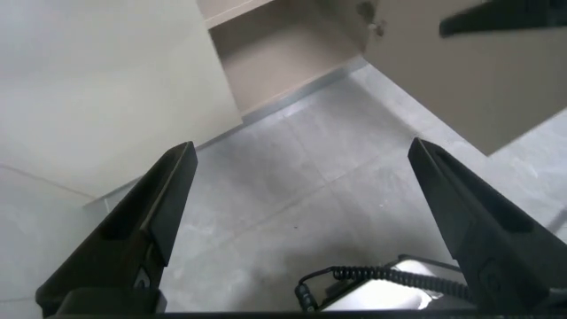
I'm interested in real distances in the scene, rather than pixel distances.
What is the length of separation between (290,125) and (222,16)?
0.441 metres

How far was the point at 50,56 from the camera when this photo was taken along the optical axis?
340mm

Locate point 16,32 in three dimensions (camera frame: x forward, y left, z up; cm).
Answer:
(30.5, 28.3, 13.6)

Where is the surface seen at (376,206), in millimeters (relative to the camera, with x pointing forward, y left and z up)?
(745, -241, -114)

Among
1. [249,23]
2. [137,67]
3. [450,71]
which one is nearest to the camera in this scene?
[137,67]

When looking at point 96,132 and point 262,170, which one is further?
point 262,170

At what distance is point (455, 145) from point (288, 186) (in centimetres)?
47.4

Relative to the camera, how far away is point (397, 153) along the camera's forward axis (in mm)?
794

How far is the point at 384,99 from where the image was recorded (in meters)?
0.847

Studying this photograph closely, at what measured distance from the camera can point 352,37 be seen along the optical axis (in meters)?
0.790

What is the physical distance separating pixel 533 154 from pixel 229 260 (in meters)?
0.845

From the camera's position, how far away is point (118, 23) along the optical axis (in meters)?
0.349

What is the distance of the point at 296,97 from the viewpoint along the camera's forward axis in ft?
2.781

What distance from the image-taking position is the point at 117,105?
1.484 feet

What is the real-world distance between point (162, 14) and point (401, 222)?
2.204 ft

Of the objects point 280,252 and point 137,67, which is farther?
point 280,252

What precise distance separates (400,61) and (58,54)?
68.0cm

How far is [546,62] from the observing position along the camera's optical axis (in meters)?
0.466

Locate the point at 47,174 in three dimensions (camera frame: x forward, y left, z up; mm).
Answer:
(491, 405, -22)

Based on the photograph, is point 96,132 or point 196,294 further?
point 196,294

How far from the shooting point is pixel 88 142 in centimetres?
48.4

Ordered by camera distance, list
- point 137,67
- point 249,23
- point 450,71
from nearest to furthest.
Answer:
point 137,67 < point 450,71 < point 249,23

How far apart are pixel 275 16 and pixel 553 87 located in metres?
0.643
